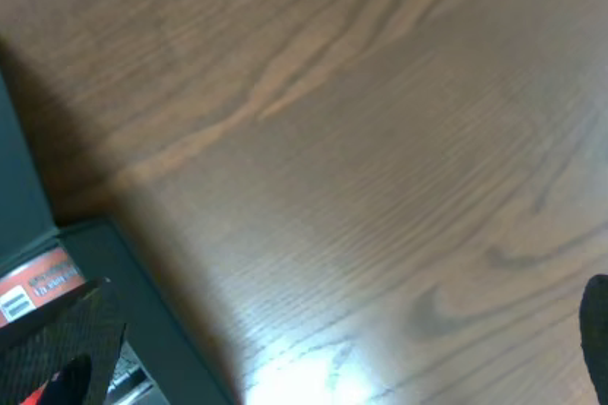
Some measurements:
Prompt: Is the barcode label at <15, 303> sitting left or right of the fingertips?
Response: left

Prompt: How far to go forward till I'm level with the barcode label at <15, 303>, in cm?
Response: 13.0

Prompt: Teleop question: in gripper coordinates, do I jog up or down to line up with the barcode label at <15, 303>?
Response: down

